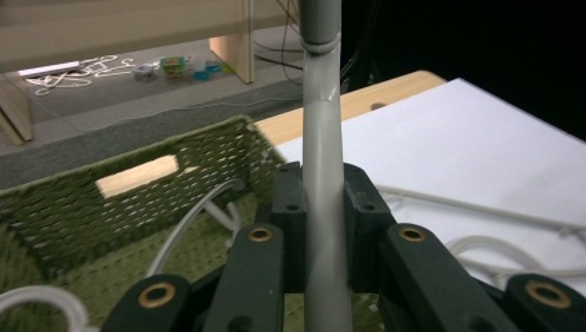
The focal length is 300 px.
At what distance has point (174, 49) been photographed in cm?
214.2

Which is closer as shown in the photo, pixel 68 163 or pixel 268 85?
pixel 68 163

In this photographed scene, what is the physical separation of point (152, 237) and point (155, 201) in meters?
0.044

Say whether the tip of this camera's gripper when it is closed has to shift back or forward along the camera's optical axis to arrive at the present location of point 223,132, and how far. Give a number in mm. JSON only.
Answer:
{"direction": "forward", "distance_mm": 239}

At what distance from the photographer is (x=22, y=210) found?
27.1 centimetres

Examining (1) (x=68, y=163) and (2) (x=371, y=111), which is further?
(1) (x=68, y=163)

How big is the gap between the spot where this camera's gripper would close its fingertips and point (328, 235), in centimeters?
2.9

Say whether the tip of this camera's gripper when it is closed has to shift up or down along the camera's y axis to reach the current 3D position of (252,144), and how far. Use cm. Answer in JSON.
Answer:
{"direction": "up", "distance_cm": 3.2}

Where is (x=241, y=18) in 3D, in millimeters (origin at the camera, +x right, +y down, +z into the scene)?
(-276, -803, 1631)

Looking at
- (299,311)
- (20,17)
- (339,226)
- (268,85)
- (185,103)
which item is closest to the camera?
(339,226)

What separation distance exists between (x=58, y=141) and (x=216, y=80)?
2.984 ft

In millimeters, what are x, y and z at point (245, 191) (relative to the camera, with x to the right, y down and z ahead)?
(-64, 36, 417)

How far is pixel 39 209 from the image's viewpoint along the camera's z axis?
0.914ft

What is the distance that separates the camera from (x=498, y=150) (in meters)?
0.538

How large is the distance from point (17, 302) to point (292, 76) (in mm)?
1929

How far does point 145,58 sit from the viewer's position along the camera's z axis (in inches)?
79.45

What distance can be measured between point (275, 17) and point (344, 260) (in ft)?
6.083

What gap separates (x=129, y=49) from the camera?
1.424 meters

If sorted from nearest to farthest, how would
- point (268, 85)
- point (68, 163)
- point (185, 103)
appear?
point (68, 163) → point (185, 103) → point (268, 85)

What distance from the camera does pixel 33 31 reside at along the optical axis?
117.8 centimetres

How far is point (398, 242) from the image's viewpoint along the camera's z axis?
6.9 cm

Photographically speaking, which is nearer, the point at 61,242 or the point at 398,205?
the point at 61,242

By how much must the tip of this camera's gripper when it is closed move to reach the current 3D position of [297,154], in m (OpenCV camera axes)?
(-0.001, -0.025, 0.380)

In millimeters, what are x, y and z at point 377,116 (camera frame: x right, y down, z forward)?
(168, -95, 584)

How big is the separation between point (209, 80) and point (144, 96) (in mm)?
398

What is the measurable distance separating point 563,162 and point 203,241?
61.6 centimetres

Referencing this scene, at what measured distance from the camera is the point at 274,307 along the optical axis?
51 mm
